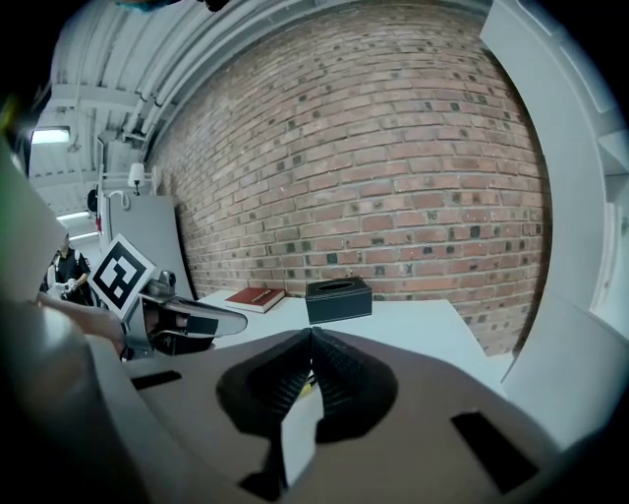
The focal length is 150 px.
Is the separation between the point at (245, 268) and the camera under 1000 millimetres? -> Yes.
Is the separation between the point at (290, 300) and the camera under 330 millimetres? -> No.
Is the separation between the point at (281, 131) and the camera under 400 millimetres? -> No.
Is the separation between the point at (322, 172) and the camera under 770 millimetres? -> Yes.
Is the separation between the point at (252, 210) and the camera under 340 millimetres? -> No.
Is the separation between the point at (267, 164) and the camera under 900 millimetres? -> Yes.
